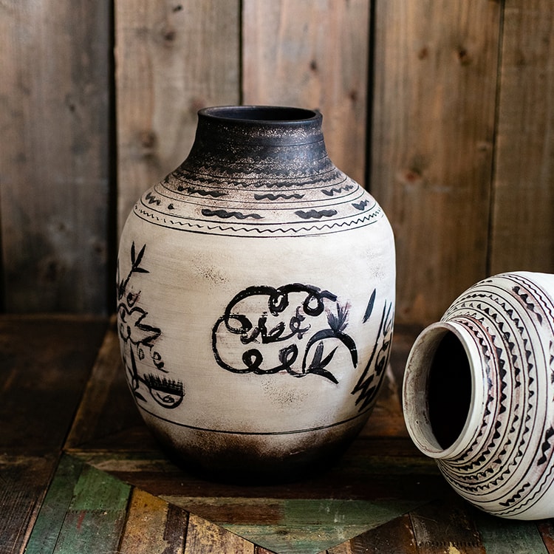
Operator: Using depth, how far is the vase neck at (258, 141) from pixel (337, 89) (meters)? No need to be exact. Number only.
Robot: 0.4
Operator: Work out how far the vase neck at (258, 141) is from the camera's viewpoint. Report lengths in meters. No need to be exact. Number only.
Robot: 1.2
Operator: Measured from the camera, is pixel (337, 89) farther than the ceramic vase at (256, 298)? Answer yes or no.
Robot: Yes
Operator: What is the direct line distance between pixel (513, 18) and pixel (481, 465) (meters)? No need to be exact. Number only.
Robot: 0.6
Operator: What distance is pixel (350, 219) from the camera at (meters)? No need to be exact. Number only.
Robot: 1.2
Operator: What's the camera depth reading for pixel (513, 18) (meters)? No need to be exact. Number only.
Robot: 1.6
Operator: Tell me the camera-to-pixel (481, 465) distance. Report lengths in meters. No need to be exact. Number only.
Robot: 1.2
